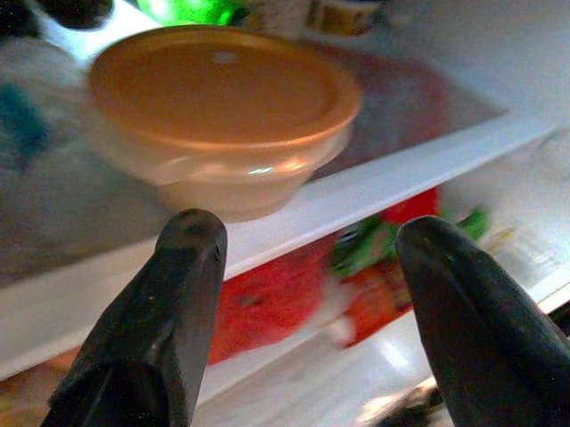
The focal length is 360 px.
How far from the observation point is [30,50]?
0.187m

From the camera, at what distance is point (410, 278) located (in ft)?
0.322

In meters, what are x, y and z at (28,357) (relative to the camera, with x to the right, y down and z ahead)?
(-0.082, 0.046, 0.113)

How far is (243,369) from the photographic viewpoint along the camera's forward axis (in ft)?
1.105

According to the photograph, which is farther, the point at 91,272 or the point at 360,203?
the point at 360,203

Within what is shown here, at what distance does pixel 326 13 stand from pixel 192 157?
0.339 meters

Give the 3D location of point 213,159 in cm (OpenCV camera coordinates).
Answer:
(-2.6, -1.9, 12.7)

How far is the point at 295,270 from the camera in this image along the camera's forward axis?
0.308 m

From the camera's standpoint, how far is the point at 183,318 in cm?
6.3

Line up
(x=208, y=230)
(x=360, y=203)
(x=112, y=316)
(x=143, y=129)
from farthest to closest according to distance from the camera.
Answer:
(x=360, y=203) → (x=143, y=129) → (x=208, y=230) → (x=112, y=316)

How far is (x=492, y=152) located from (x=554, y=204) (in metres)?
0.136

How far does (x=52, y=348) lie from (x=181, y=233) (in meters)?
0.072

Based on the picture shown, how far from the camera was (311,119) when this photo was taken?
0.472 feet

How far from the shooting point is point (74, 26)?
0.972ft

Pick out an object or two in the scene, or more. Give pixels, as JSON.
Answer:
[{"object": "bowl", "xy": [217, 116]}]

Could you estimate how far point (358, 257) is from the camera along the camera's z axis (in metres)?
0.331
